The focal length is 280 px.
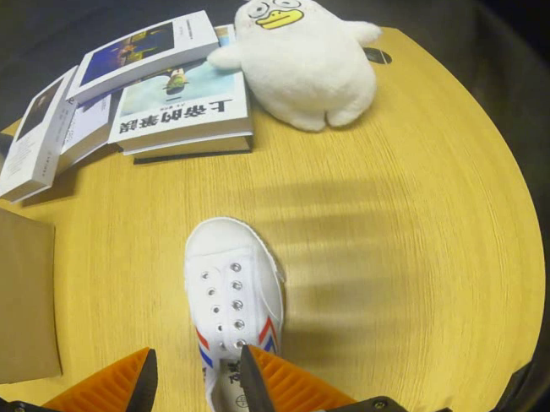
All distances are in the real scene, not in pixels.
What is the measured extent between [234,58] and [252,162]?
14.3cm

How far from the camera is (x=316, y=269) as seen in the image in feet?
0.89

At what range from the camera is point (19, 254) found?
0.24 meters

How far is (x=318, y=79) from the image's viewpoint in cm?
24.7

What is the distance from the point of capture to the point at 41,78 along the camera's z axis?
0.46 meters

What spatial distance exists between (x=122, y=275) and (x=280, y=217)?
0.20 m

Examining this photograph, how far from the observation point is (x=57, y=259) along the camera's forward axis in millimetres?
299

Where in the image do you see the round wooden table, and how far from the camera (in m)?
(408, 247), 0.270 m

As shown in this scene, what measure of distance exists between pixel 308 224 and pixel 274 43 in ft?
0.71

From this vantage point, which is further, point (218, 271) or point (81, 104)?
point (81, 104)

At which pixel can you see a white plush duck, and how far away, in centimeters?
(302, 57), 23.5 centimeters

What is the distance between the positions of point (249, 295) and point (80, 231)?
0.877 feet

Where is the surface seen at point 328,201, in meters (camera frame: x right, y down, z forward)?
(0.057, -0.007, 0.293)

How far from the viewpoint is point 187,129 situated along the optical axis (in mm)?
274

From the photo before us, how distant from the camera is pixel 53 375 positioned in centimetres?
21.7

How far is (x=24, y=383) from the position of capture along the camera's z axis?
0.729 ft

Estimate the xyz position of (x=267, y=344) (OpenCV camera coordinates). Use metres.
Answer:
(0.000, 0.125, 0.196)

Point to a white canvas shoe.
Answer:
(234,298)

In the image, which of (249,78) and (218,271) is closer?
(218,271)
